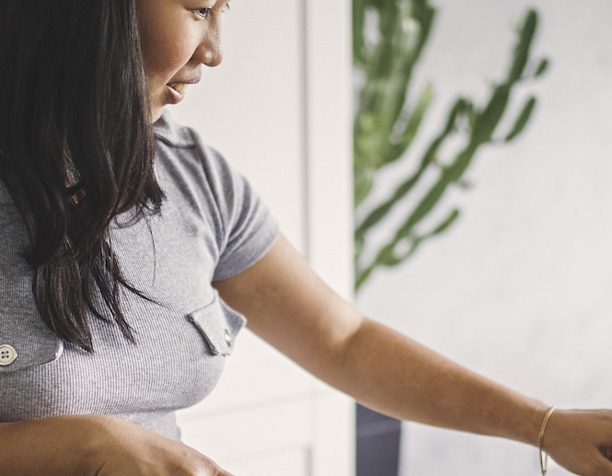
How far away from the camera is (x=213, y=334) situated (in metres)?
1.38

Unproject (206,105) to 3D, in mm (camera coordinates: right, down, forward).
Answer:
(-183, -246, 2274)

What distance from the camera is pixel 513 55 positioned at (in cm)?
319

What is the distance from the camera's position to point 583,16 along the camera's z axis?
11.8 feet

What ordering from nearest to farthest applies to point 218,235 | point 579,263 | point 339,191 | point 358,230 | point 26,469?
point 26,469 < point 218,235 < point 339,191 < point 358,230 < point 579,263

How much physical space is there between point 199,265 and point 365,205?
1879mm

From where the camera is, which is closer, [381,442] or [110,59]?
[110,59]

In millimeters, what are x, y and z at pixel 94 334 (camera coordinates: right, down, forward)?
(-224, 104, 1285)

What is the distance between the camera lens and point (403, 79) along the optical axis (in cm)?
300

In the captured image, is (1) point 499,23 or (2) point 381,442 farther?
(1) point 499,23

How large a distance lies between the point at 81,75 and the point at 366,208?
2055 mm

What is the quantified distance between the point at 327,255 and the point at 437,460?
1212mm

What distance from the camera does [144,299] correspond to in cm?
133

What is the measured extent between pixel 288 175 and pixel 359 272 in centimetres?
73

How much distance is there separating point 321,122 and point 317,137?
0.03 meters

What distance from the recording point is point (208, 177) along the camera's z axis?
1.48m

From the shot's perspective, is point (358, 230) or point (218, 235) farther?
point (358, 230)

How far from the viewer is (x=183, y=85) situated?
1378 millimetres

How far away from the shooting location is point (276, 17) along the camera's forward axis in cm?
237

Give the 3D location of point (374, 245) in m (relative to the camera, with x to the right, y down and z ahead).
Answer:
(0.19, 0.02, 3.32)

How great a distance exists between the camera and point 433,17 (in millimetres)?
2991

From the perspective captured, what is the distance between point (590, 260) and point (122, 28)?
8.89 feet

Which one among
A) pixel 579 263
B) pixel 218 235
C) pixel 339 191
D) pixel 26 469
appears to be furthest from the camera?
pixel 579 263
